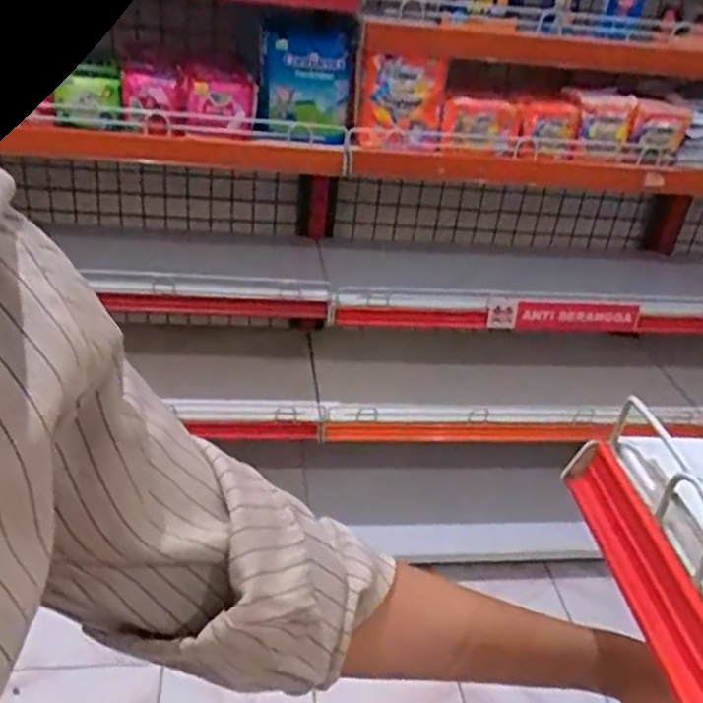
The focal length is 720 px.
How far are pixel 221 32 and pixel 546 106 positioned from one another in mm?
599

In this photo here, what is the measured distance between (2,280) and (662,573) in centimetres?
31.9

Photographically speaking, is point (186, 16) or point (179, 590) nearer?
point (179, 590)

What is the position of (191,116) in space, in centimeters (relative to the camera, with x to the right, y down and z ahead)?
(-25.2, -37.0, 113.9)

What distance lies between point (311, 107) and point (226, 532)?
98.2cm

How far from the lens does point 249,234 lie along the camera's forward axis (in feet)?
5.24

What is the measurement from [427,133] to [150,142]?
17.90 inches

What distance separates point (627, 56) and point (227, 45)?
690 millimetres

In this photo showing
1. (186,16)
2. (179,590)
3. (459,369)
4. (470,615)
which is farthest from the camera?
(459,369)

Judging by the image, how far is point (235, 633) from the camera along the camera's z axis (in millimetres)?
305

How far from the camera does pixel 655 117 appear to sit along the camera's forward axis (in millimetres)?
1240

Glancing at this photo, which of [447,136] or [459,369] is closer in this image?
[447,136]

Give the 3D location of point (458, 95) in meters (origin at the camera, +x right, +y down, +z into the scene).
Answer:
(0.179, -0.430, 1.214)

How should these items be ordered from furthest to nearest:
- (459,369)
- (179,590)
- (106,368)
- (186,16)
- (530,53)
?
1. (459,369)
2. (186,16)
3. (530,53)
4. (179,590)
5. (106,368)

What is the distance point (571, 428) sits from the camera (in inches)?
60.01

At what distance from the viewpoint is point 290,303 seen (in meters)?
1.33

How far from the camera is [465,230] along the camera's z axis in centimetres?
169.7

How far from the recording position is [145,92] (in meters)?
1.11

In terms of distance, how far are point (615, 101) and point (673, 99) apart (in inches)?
3.60

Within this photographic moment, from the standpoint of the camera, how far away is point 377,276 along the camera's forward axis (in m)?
1.53

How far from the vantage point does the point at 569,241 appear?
5.814 feet

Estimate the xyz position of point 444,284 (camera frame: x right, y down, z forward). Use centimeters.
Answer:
(19.1, -13.9, 148.8)

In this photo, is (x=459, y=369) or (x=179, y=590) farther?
(x=459, y=369)
